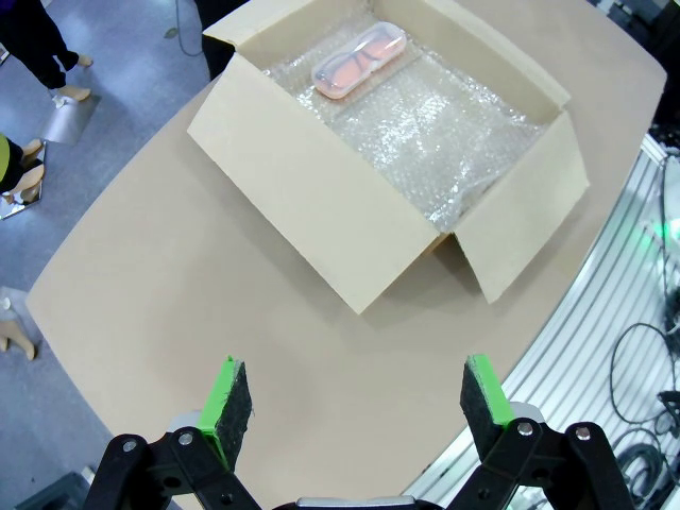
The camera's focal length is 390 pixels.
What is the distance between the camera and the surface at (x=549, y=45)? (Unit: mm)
Somewhere near 553 millimetres.
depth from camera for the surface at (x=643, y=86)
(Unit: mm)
It's about 541 millimetres away.
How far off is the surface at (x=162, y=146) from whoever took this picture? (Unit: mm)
Close to 519 millimetres.
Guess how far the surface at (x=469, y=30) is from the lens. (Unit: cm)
Approximately 44.3 centimetres.
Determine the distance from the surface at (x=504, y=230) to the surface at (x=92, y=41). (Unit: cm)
I'd say 243.9 centimetres.
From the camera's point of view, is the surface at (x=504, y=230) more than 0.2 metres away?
yep
